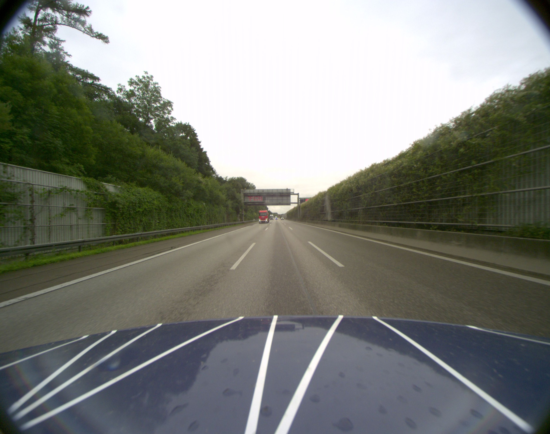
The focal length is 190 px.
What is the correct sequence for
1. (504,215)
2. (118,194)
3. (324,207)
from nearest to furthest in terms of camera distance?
(504,215) → (118,194) → (324,207)

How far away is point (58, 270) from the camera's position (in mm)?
6961

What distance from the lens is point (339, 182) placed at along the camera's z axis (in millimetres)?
21826

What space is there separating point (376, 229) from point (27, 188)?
18346mm

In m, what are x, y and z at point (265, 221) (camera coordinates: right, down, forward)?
(-3.05, 0.60, 54.67)

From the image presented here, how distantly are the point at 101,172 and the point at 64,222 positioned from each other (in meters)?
10.0

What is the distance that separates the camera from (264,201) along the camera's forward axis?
59428 mm

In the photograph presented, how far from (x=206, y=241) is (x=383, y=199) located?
12788 mm

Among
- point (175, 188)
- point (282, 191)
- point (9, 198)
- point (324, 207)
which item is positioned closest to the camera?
point (9, 198)

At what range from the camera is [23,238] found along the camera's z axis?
9.04 meters

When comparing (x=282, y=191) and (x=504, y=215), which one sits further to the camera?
(x=282, y=191)

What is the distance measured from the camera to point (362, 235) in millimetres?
13441

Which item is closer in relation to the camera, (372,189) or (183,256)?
(183,256)

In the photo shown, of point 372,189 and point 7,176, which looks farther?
point 372,189

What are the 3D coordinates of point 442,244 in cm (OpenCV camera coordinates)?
(606, 90, 704)

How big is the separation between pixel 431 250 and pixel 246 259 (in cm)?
718

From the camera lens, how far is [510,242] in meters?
5.08

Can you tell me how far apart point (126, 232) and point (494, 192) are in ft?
66.1

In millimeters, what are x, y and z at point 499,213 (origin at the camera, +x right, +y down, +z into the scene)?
(7050, -169, 6099)

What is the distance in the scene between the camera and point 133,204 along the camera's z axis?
49.5 feet

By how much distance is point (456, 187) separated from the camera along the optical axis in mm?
7356

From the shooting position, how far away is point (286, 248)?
10.3 m

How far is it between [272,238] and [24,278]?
38.6 ft
